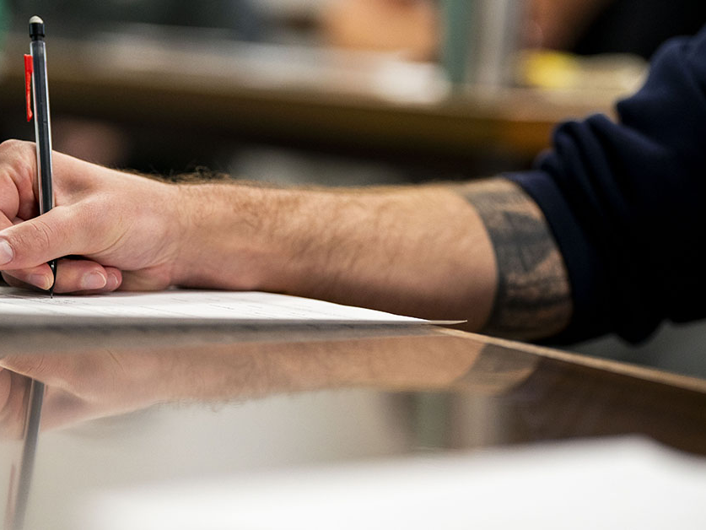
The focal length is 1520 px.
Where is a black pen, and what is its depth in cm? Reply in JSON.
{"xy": [41, 117], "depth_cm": 78.5}
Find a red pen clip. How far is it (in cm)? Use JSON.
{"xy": [29, 87], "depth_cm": 78.3}
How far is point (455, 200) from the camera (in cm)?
106.8
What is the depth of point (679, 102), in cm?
110.3
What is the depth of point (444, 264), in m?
1.008
